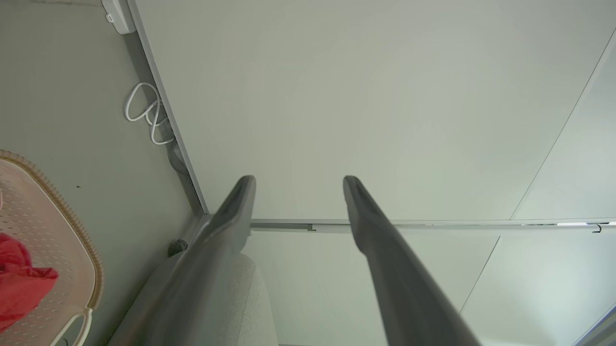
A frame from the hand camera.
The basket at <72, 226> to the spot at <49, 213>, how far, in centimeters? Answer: 3.5 cm.
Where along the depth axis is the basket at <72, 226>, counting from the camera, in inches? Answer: 13.4 in.
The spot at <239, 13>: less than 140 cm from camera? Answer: Yes.
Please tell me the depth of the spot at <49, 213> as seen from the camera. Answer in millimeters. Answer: 324 mm.
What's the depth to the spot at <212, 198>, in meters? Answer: 0.891 m.
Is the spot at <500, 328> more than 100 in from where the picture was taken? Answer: No.
